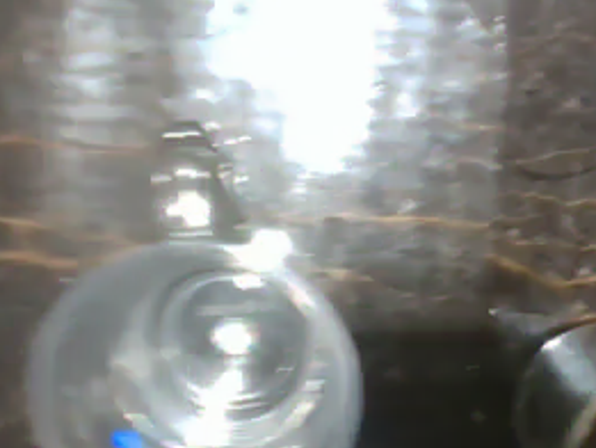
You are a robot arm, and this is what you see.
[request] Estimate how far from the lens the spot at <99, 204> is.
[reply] Looks like 0.434 m.
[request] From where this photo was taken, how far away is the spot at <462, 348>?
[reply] 0.433 m or so.
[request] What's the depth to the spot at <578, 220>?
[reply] Somewhere near 0.428 m.
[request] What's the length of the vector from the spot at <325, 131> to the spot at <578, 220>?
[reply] That's roughly 0.113 m.
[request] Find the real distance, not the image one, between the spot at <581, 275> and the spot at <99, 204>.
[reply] It comes to 0.202 m.
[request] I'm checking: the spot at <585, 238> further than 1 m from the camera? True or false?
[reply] False.
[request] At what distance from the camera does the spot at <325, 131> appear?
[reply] Maybe 0.430 m.
